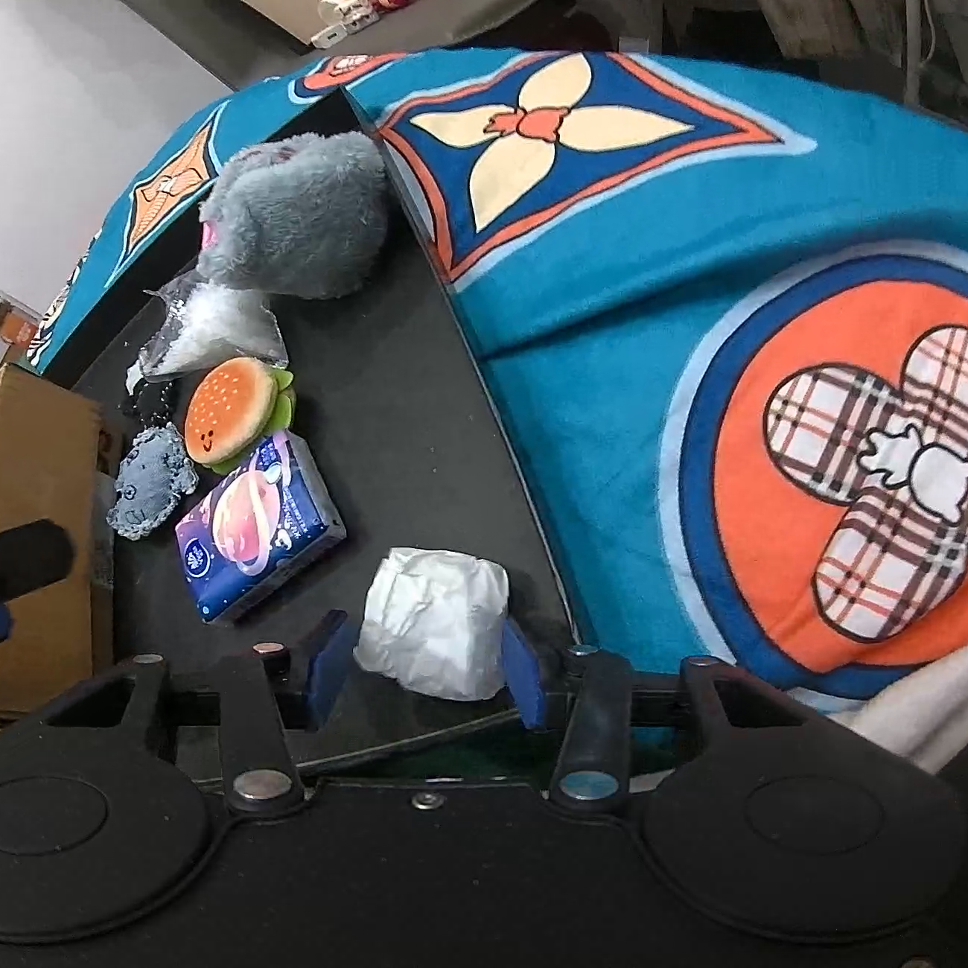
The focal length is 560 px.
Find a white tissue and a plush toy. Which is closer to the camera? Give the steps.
White tissue: at (434, 606), depth ≈ 13.3 cm
Plush toy: at (293, 217), depth ≈ 20.4 cm
Depths: 13.3 < 20.4
Closer to the camera: white tissue
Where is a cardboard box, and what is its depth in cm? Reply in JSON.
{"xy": [21, 462], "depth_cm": 23.9}
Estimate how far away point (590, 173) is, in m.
0.206
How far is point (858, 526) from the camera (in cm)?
12.0
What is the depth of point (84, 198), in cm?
118.3
